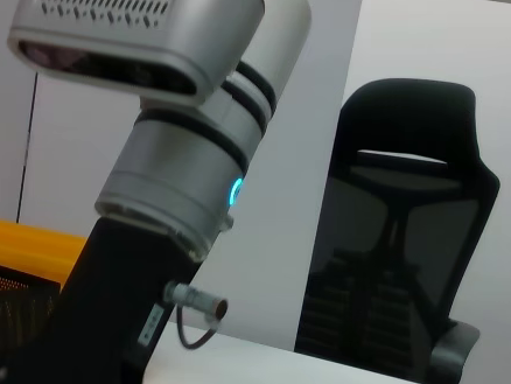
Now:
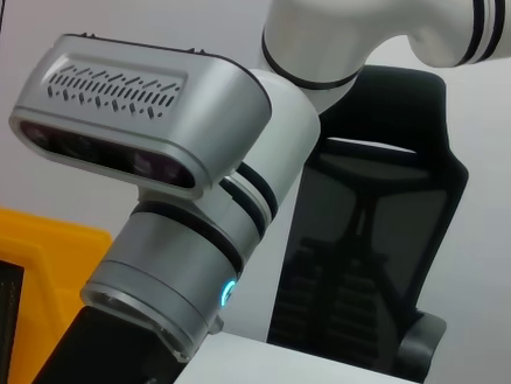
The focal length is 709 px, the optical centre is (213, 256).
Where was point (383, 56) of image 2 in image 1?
[413, 68]
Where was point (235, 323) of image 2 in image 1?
[262, 333]
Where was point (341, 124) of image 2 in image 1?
[371, 136]
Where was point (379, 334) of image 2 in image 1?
[413, 343]
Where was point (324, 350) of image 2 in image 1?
[359, 360]
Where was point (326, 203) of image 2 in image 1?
[357, 215]
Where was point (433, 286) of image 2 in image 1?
[470, 295]
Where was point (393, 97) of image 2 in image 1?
[422, 109]
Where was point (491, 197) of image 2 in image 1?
out of view
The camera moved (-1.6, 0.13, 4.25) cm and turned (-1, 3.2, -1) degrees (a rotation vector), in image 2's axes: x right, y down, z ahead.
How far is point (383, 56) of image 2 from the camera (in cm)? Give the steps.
In image 1: (413, 68)
Lens distortion: small
Corrected for the turn = (413, 68) rotated by (1, -3.2, 1) degrees = (375, 61)
Disparity in x = 375 - 383 = -8 px, too small to triangulate
Depth by eye ≈ 224.8 cm
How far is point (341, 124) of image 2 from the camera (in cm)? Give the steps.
In image 1: (371, 136)
Lens distortion: small
Corrected for the turn = (371, 136) rotated by (1, -3.2, 1) degrees = (332, 127)
Disparity in x = 332 - 341 = -9 px, too small to triangulate
Depth by eye ≈ 179.8 cm
